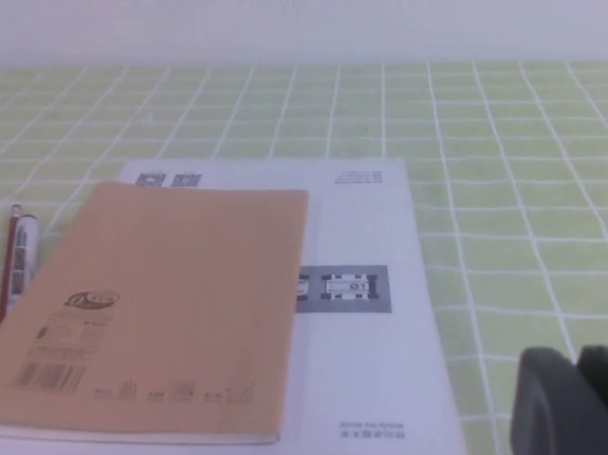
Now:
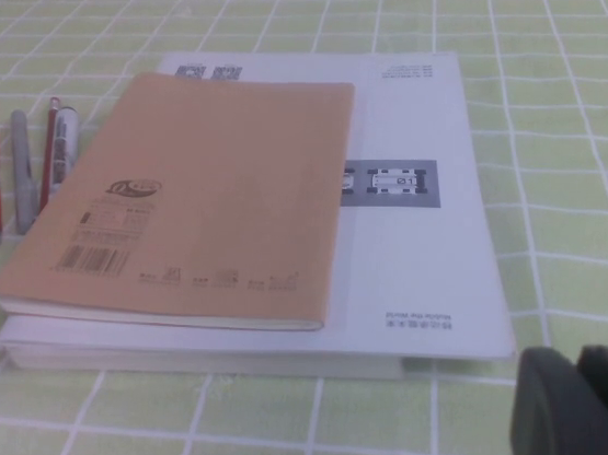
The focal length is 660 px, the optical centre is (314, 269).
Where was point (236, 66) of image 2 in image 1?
[195, 173]
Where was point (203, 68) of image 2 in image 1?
[163, 175]
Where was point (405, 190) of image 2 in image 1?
[358, 296]
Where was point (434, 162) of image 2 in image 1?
[385, 266]
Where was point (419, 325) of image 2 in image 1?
[372, 435]
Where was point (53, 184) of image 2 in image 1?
[11, 294]
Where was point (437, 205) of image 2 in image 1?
[389, 310]
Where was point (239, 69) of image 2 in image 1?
[198, 176]
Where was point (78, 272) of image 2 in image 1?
[33, 391]
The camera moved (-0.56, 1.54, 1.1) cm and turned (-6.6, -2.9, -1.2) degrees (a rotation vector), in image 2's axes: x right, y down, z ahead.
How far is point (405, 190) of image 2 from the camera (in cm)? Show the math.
Same point in image 1: (358, 296)
Lens distortion: small
With the camera's turn undone = (358, 296) rotated by (6.6, 2.9, 1.2) degrees = (392, 221)
Shift in y = 221 − 190 = 31 px
Pixels from centre = 221 − 269 = -48 px
Depth = (focal length × move down − pixels from centre × move ahead) ÷ shift = (660 × 1.54 − (-48) × 1.1) ÷ 31 = (1016.4 − (-52.8)) ÷ 31 = 1069.2 ÷ 31 = 34.5 cm
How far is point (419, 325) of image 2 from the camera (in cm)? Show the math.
Same point in image 1: (372, 435)
Lens distortion: small
With the camera's turn undone = (372, 435) rotated by (6.6, 2.9, 1.2) degrees = (402, 358)
Shift in y = 358 − 325 = 33 px
Pixels from centre = 358 − 269 = 89 px
Depth = (focal length × move down − pixels from centre × move ahead) ÷ shift = (660 × 1.54 − 89 × 1.1) ÷ 33 = (1016.4 − 97.9) ÷ 33 = 918.5 ÷ 33 = 27.8 cm
